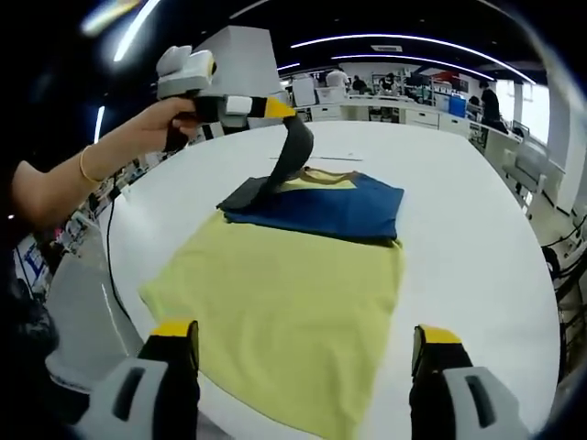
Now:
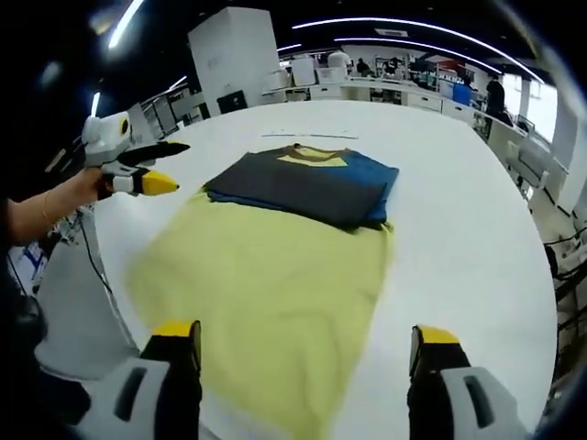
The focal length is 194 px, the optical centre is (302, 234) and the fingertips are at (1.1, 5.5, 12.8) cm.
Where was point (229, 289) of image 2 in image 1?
[253, 303]
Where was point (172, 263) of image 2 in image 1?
[192, 280]
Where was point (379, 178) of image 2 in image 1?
[386, 198]
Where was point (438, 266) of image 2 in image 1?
[445, 276]
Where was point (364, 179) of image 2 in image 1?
[373, 200]
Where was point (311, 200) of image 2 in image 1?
[326, 221]
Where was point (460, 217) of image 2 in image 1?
[462, 230]
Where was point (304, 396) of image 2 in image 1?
[334, 400]
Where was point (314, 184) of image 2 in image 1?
[326, 206]
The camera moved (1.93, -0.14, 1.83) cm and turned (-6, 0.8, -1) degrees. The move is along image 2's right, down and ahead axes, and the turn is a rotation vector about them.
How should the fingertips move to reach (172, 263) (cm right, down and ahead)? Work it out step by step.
In image 1: (192, 280)
Lens distortion: too large to triangulate
Depth by eye ≈ 23.4 cm
Right of the camera ≈ -18.8 cm
Down from the camera ≈ 4.1 cm
Offset = (right, down, depth) − fingertips = (-18.8, 4.1, 23.4) − (1.1, 5.5, 12.8) = (-19.9, -1.4, 10.6) cm
Would closing now pinch that exact spot? no
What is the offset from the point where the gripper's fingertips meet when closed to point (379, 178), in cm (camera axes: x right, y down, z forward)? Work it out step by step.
In image 1: (386, 198)
Lens distortion: small
Corrected for the turn = (386, 198) rotated by (6, -0.8, 1) degrees = (386, 178)
Parallax in x = 386 − 379 = 7 px, too small to triangulate
Depth by eye ≈ 28.0 cm
Right of the camera ≈ 12.1 cm
Down from the camera ≈ -9.0 cm
Offset = (right, down, depth) − fingertips = (12.1, -9.0, 28.0) − (1.1, 5.5, 12.8) = (11.0, -14.5, 15.2) cm
Would closing now pinch that exact spot? no
